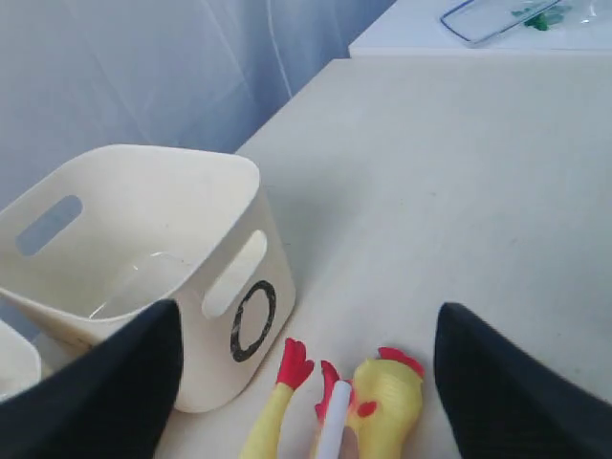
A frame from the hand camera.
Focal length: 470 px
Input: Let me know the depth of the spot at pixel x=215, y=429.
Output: About 37.6 centimetres
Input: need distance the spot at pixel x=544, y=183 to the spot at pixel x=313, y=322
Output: About 28.1 centimetres
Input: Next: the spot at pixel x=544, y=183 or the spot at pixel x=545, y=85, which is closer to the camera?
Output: The spot at pixel x=544, y=183
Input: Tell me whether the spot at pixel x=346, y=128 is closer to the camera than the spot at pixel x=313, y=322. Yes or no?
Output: No
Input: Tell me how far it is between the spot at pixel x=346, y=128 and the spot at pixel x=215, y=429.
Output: About 44.6 centimetres
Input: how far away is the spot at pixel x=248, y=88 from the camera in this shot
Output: About 87.3 centimetres
